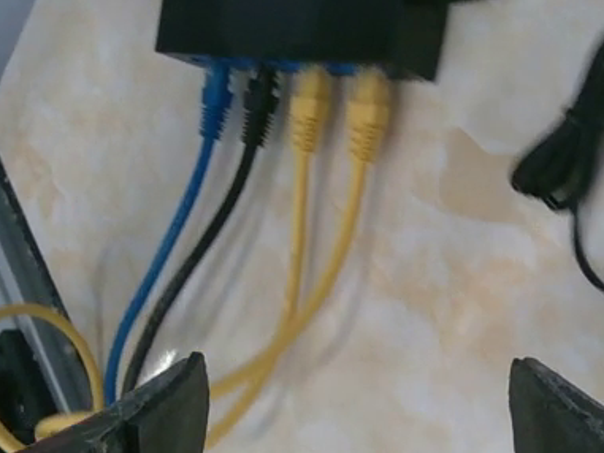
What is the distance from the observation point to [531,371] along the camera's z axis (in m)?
0.13

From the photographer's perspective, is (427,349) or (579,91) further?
(427,349)

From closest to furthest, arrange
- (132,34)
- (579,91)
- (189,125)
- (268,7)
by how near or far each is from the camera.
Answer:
(579,91) < (268,7) < (189,125) < (132,34)

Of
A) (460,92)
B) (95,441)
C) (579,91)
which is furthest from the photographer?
(460,92)

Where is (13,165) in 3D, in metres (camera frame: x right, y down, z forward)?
(-0.190, -0.039, 0.482)

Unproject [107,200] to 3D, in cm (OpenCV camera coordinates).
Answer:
(-10.8, -1.4, 40.0)

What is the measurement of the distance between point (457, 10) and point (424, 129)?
43 mm

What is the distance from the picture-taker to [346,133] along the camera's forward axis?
280 millimetres

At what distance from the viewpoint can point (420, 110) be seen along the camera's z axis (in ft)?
0.83

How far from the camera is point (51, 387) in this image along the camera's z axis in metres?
0.43

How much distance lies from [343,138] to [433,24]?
5.9 centimetres

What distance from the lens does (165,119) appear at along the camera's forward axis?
1.196 feet

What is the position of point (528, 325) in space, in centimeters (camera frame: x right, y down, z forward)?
(7.5, 3.3, 21.8)

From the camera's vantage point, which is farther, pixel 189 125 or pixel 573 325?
pixel 189 125

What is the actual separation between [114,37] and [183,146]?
94mm

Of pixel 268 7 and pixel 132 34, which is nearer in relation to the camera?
pixel 268 7

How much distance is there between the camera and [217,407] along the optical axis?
0.32 meters

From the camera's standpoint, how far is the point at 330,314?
27.8cm

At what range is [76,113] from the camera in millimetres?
427

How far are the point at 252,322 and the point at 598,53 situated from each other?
0.18 metres

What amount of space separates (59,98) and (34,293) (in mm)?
124

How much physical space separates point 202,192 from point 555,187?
0.603ft

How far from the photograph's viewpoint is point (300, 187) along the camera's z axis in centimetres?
28.0
